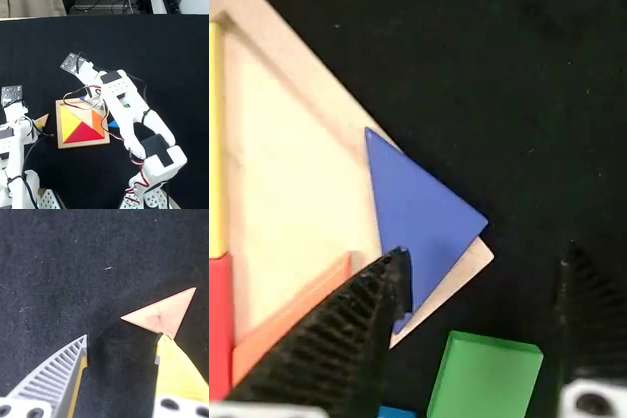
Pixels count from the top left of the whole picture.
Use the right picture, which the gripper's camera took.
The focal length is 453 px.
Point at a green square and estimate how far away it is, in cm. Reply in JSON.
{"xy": [484, 382], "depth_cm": 16.5}
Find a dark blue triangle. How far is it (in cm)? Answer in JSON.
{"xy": [419, 219], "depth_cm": 15.0}
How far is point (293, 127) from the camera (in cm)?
14.3
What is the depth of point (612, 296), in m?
0.106
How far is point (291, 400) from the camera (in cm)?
8.0
